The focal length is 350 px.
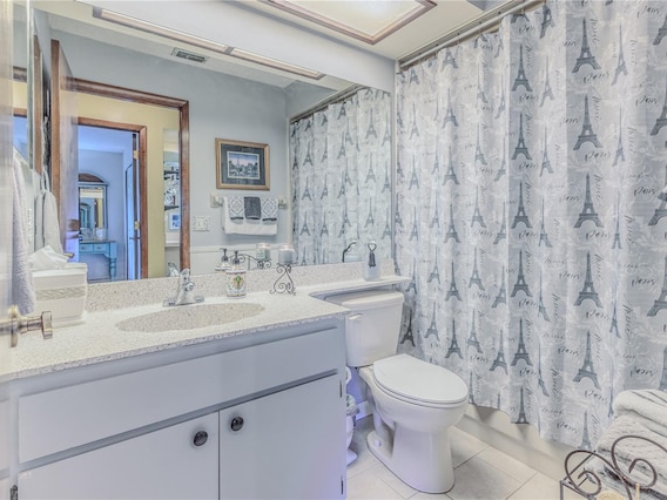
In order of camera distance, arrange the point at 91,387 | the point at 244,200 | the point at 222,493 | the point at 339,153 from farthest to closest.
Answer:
1. the point at 339,153
2. the point at 244,200
3. the point at 222,493
4. the point at 91,387

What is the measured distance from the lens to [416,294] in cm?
207

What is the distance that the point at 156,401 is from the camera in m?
0.95

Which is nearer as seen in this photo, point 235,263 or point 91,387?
point 91,387

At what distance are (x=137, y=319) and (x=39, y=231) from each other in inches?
17.9

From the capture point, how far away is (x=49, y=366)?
81cm

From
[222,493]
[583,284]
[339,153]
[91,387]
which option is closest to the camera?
[91,387]

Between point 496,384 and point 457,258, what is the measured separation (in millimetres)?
660

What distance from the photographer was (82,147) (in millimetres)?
1383

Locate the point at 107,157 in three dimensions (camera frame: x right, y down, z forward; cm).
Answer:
(-90, -37, 141)

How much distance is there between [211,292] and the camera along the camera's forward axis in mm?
1585

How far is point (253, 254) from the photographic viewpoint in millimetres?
1728

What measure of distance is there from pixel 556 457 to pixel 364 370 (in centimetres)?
94

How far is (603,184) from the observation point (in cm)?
135

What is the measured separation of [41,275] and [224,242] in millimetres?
695

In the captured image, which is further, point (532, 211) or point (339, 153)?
point (339, 153)

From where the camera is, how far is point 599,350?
1350 millimetres

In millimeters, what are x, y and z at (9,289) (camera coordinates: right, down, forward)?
(-541, 66, 603)

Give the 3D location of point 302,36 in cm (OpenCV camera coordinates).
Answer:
(-16, -109, 178)

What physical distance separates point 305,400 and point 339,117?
155cm

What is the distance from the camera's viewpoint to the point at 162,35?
4.89ft

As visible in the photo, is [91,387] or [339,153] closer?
[91,387]

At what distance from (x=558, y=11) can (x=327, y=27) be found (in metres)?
1.04
